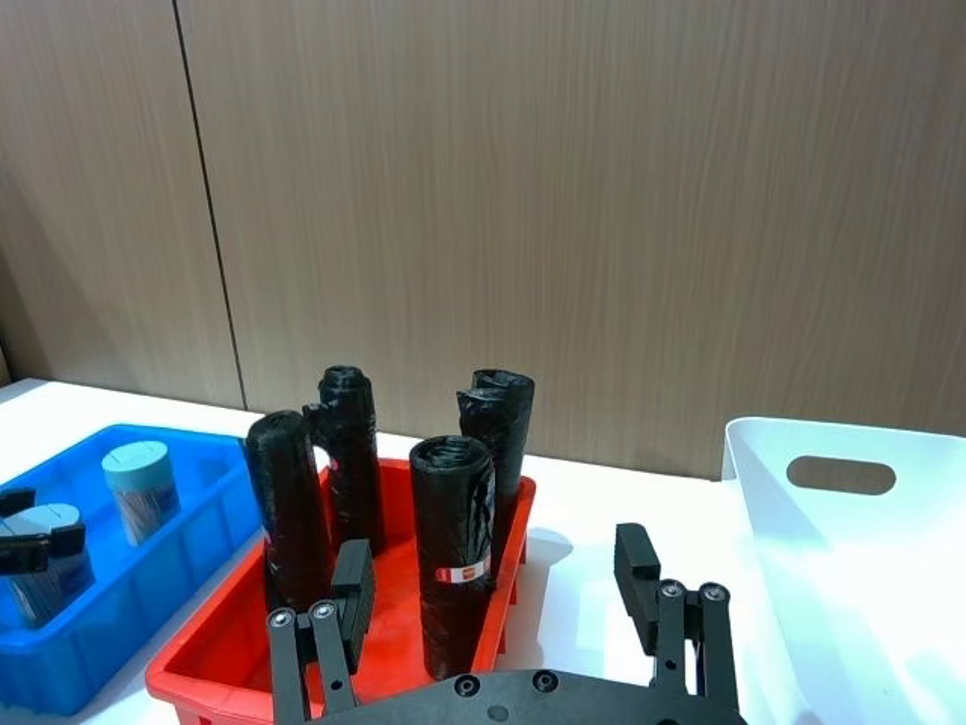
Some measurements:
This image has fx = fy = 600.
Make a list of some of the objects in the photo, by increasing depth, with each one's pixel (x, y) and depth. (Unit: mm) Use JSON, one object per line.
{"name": "cylindrical container", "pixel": [452, 478], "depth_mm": 314}
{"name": "blue plastic bin", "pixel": [56, 668], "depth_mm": 340}
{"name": "red plastic bin", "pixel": [216, 669], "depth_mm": 349}
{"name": "cylindrical container", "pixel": [279, 455], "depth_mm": 353}
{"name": "cylindrical container", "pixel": [38, 595], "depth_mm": 398}
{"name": "black plastic bag roll", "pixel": [495, 413], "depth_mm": 415}
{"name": "black plastic bag roll", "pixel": [343, 423], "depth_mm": 439}
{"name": "white plastic basket", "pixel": [867, 595], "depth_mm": 444}
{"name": "cylindrical container", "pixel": [139, 475], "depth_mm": 470}

